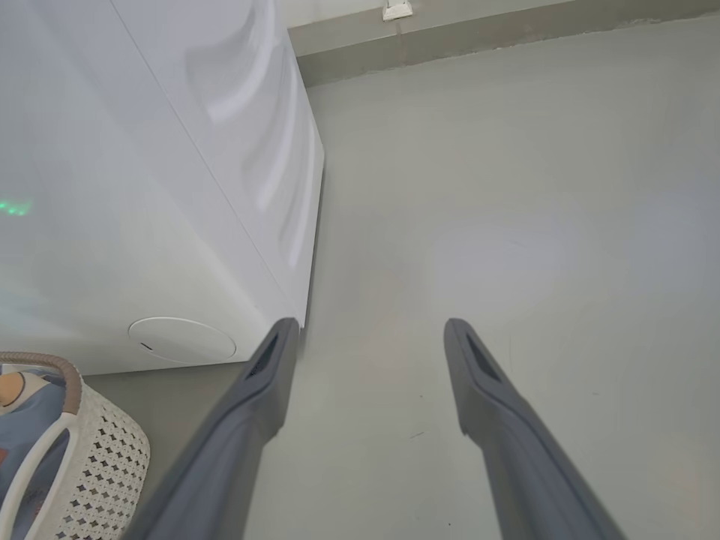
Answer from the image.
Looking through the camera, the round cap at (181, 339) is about 37.9 centimeters away.
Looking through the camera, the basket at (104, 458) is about 32.4 centimeters away.
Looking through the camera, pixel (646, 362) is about 35.1 centimeters away.
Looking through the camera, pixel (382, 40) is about 80.3 centimeters away.
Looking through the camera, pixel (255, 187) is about 34.8 centimeters away.
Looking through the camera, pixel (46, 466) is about 28.3 centimeters away.
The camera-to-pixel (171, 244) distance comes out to 26.3 centimeters.
